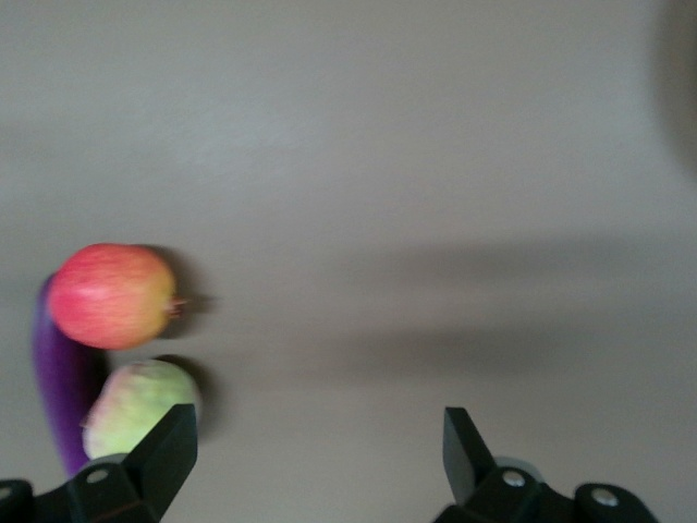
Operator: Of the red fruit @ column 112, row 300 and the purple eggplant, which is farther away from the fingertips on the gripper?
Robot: purple eggplant
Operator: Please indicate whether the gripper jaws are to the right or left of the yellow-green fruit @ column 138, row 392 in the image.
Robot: right
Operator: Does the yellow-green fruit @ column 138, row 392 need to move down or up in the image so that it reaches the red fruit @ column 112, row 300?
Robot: up
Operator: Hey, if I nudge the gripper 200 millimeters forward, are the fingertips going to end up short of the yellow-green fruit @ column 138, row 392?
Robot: No
